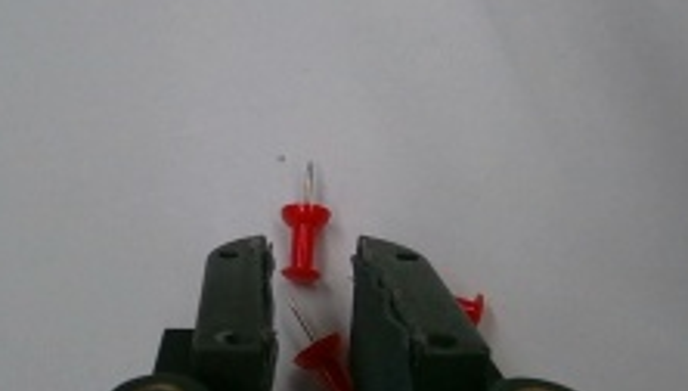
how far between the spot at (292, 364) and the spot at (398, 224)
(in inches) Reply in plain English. The straight-line distance between the spot at (292, 364) and the spot at (398, 224) is 1.3 inches.
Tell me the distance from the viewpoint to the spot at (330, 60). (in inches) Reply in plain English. Along the camera's viewing axis, the spot at (330, 60) is 5.7 inches out.
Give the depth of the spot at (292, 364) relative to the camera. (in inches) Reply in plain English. The camera sees the spot at (292, 364) at a depth of 4.6 inches.
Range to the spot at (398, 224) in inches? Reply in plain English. From the viewpoint of this photo, the spot at (398, 224) is 5.0 inches away.
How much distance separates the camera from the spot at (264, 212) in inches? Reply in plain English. The estimated depth of the spot at (264, 212) from the camera is 5.1 inches.
